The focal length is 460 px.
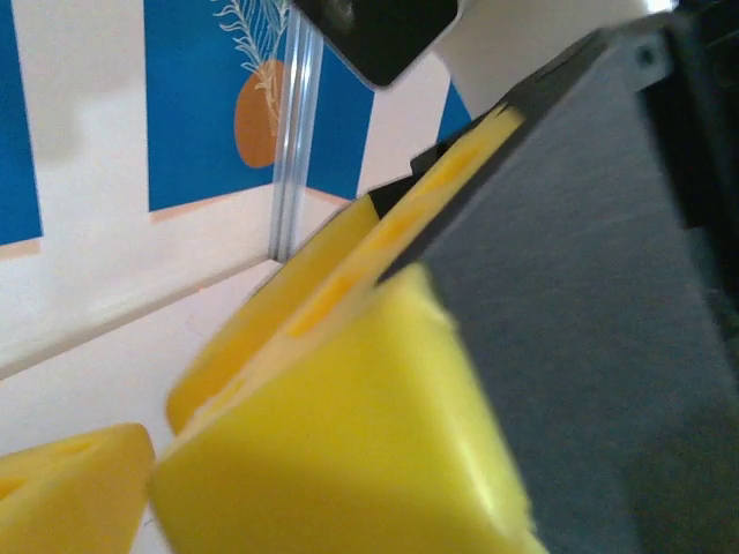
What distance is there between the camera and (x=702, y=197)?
62mm

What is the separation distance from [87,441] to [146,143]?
0.518m

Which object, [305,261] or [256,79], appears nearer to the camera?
[305,261]

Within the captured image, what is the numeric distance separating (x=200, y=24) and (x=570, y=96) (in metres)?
0.606

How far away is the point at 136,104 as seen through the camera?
1.612ft

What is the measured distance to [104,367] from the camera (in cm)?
47.4

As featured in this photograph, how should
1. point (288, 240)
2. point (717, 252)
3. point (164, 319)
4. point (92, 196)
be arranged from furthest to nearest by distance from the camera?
point (288, 240), point (164, 319), point (92, 196), point (717, 252)

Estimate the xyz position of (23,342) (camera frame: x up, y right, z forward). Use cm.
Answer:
(-6.8, -35.7, 46.3)

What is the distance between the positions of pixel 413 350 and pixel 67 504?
0.223ft

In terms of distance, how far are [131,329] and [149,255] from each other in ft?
0.318

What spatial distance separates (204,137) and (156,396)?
33.5cm

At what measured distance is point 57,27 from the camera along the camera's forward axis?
0.400 meters

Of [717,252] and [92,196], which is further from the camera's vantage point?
[92,196]

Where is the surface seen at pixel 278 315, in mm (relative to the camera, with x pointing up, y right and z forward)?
(-8, -19, 95)

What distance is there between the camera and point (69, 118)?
0.433 m

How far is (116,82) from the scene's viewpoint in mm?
463

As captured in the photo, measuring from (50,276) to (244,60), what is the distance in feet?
1.198

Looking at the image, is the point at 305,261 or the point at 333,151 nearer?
the point at 305,261

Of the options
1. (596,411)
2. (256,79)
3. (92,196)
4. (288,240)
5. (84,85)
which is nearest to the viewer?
(596,411)

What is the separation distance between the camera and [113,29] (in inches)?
17.44

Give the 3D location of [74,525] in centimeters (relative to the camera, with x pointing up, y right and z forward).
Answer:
(-3.9, -4.6, 7.0)

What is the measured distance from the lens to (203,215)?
2.101 ft

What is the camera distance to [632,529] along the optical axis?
0.041 metres
